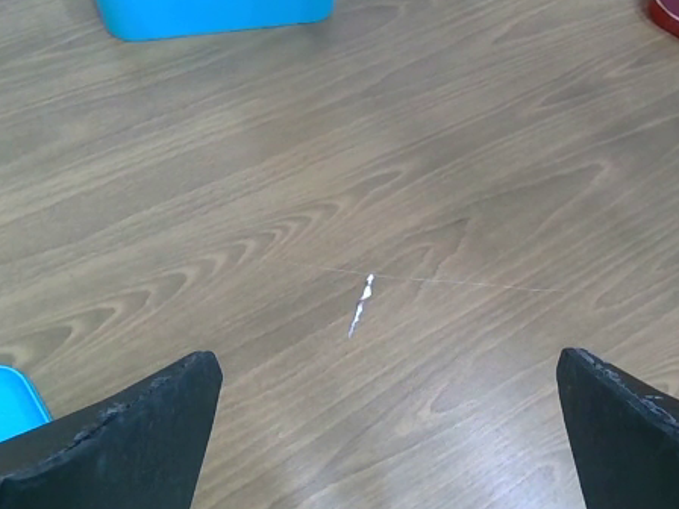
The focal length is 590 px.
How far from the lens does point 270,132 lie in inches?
18.30

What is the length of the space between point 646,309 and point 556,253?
0.081 metres

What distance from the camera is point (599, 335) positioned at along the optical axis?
1.381 feet

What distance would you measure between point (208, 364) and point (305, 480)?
9.73 inches

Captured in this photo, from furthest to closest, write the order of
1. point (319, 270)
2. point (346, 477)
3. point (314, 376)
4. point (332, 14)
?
point (332, 14) → point (319, 270) → point (314, 376) → point (346, 477)

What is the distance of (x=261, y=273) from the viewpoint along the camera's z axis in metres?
0.417

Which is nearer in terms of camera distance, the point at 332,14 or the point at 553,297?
the point at 553,297

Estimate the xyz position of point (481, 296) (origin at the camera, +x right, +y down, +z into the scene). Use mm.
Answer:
(104, 31, 425)

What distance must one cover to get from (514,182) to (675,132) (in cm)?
17.1

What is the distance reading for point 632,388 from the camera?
0.106 metres

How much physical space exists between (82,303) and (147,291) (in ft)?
0.133

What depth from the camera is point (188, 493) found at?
127 mm

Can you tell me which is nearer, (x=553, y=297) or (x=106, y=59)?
(x=553, y=297)

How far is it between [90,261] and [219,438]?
14.8 centimetres

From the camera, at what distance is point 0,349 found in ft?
1.250

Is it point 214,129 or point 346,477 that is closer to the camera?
point 346,477

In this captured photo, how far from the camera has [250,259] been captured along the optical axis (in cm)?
42.1

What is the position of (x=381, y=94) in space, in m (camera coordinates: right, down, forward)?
(0.035, -0.130, 0.491)

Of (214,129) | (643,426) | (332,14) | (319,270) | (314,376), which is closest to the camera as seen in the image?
(643,426)

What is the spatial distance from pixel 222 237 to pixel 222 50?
16.4cm

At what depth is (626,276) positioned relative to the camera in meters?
0.443

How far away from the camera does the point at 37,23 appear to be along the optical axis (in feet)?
1.589

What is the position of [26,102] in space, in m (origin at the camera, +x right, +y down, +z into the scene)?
(-0.225, -0.109, 0.455)
